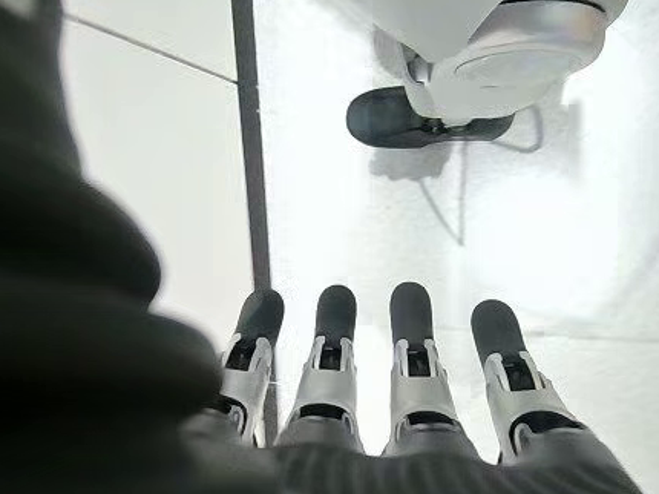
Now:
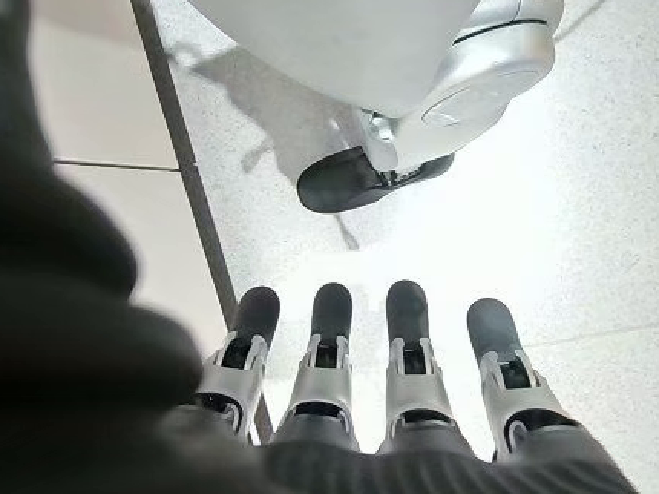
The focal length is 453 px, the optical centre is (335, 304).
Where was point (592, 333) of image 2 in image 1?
[615, 336]
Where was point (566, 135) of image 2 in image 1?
[639, 119]
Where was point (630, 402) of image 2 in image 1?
[638, 417]
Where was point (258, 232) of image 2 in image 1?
[301, 160]
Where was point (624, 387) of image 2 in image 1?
[635, 400]
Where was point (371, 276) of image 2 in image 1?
[401, 228]
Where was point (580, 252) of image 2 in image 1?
[623, 247]
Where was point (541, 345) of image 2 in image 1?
[558, 337]
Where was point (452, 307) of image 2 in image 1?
[475, 277]
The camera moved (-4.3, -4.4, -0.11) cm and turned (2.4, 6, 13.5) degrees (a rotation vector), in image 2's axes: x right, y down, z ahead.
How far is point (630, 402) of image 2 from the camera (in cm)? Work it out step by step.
In image 1: (638, 417)
Lens distortion: small
With the camera's turn undone = (638, 417) rotated by (-2.4, -6, -13.5) degrees = (595, 365)
Parallax in y = 365 − 402 = -37 px
Pixels from centre = 365 − 304 = 61 px
Depth = (focal length × move down − pixels from centre × move ahead) / parallax = (453 × (-4.4) − 61 × (-0.11)) / (-37) = (-1993.2 − (-6.71)) / (-37) = -1986.49 / (-37) = 53.7 cm
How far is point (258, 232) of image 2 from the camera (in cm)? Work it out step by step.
In image 1: (301, 160)
Lens distortion: small
With the camera's turn undone = (301, 160) rotated by (-2.4, -6, -13.5) degrees = (223, 196)
Parallax in y = 196 − 232 = -36 px
Pixels from centre = 196 − 304 = -108 px
Depth = (focal length × move down − pixels from centre × move ahead) / parallax = (453 × (-4.4) − (-108) × (-0.11)) / (-36) = (-1993.2 − 11.88) / (-36) = -2005.08 / (-36) = 55.7 cm
